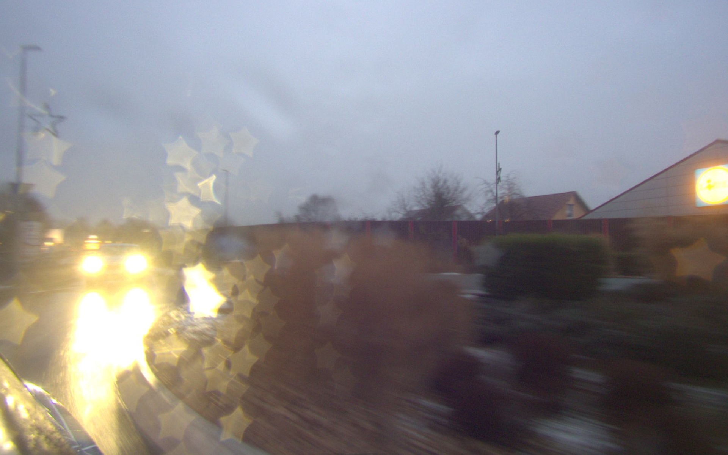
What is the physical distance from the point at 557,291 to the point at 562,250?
585mm

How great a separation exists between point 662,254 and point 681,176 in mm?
27259

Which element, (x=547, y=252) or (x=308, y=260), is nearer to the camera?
(x=308, y=260)

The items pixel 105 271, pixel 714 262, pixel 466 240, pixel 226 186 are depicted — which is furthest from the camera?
pixel 226 186

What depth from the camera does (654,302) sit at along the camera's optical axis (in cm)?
549

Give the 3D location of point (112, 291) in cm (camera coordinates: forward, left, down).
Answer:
(1426, 927, 240)

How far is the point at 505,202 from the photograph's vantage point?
40.7 metres

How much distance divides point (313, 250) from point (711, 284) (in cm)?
564

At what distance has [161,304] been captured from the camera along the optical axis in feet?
79.7

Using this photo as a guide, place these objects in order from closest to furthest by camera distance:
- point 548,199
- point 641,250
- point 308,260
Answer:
point 308,260 → point 641,250 → point 548,199

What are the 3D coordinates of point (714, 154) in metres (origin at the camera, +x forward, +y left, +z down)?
(24.13, -22.72, -4.45)

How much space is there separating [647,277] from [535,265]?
1.94 meters

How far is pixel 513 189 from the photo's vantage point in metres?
39.8

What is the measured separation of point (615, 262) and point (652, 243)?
1.12 meters

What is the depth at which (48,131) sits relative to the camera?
13.8 meters

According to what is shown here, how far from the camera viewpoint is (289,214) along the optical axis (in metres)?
11.3

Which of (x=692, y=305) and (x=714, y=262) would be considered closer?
(x=692, y=305)

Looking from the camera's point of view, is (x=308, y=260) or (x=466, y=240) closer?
(x=308, y=260)

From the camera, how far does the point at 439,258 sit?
3.95 m

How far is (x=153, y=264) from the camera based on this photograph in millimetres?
26404

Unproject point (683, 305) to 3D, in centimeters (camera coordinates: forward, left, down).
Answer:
(490, -422, 100)

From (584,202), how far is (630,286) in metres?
62.8

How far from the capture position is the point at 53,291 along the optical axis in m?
13.8
